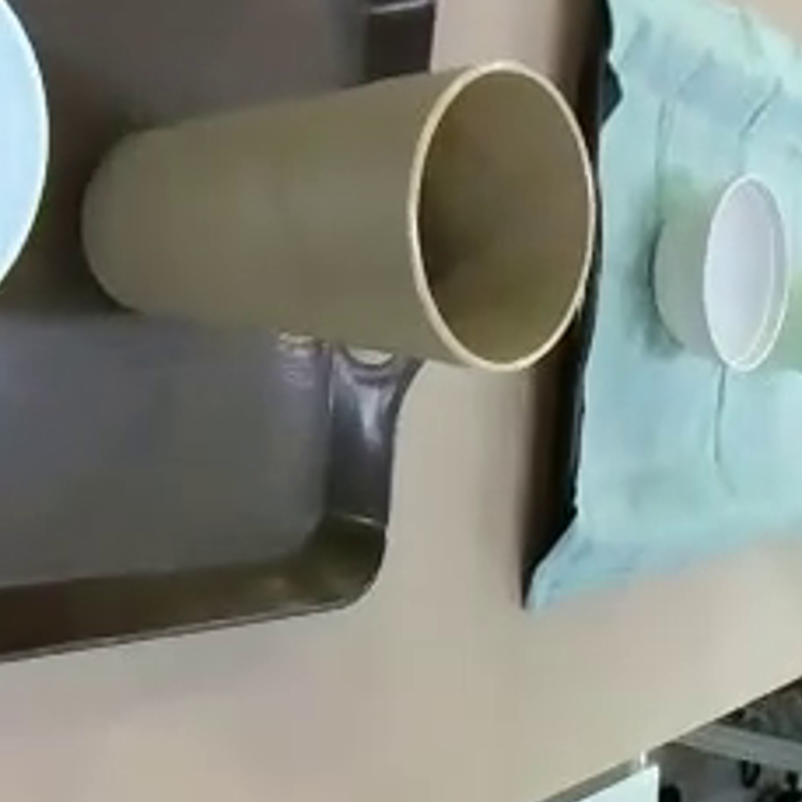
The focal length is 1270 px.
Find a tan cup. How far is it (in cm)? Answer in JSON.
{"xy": [229, 211], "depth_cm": 35.3}
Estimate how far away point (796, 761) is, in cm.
250.4
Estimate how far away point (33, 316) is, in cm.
39.9
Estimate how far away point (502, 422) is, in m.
0.64
